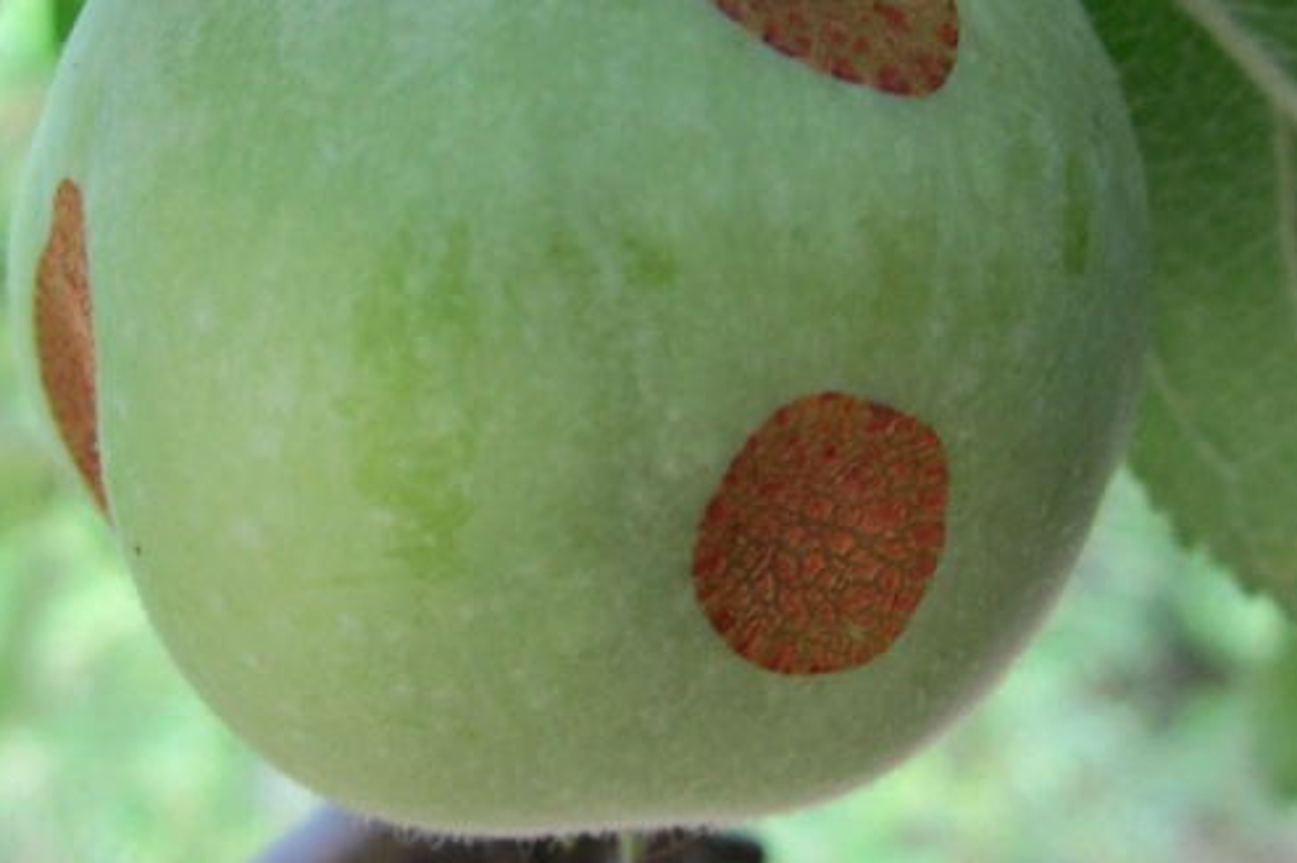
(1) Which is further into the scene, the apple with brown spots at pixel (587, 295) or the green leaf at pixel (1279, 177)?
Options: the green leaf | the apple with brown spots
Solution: the green leaf
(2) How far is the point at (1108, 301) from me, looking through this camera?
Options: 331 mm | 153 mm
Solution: 153 mm
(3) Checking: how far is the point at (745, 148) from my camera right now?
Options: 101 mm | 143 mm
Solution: 143 mm
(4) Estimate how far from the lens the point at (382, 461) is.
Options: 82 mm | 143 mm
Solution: 143 mm
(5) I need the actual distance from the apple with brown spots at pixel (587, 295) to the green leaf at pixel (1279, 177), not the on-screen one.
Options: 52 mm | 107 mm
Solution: 52 mm
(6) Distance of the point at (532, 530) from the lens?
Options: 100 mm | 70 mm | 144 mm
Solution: 144 mm
